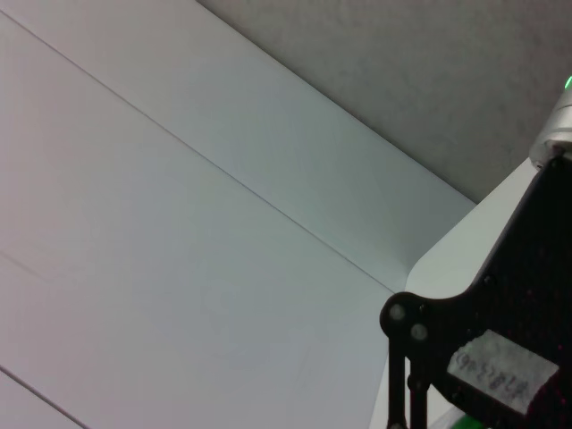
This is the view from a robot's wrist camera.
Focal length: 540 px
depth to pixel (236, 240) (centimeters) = 69
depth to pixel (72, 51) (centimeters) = 76
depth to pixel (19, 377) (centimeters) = 48
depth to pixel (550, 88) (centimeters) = 89
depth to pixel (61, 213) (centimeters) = 60
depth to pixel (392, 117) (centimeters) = 100
